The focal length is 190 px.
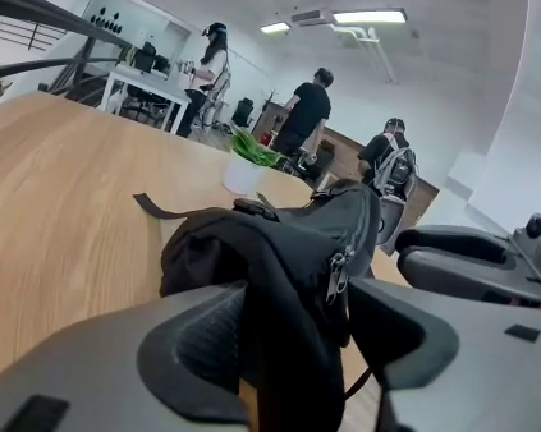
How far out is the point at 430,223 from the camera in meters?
2.14

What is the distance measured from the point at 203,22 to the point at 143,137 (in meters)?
5.81

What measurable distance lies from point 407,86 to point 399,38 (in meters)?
0.85

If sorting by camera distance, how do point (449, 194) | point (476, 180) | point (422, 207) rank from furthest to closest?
1. point (422, 207)
2. point (449, 194)
3. point (476, 180)

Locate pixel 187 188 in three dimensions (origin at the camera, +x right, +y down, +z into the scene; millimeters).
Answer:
(-179, -56, 404)

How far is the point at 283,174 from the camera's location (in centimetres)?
91.4

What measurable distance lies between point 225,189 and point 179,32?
640.1 centimetres

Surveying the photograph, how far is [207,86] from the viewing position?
1.79m

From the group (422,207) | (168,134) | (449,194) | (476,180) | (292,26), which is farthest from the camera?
(292,26)

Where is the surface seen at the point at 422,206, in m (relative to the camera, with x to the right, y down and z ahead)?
(2.222, -0.083, 2.330)

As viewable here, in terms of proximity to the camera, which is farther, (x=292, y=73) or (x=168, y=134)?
(x=292, y=73)

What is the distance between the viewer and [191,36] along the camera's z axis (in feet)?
12.15

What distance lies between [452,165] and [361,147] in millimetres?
1547

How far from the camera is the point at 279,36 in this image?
3.79 metres

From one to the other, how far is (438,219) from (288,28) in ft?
14.76

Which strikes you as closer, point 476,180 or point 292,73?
point 476,180

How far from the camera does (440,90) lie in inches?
76.74

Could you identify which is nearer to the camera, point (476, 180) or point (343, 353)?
point (343, 353)

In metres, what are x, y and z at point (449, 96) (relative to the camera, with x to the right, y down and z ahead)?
(2.740, -1.792, 1.865)

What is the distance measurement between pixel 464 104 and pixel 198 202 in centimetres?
364.2

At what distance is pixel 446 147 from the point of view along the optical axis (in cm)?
200.4

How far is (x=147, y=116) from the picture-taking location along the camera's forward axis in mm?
2752

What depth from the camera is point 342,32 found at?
2292 millimetres
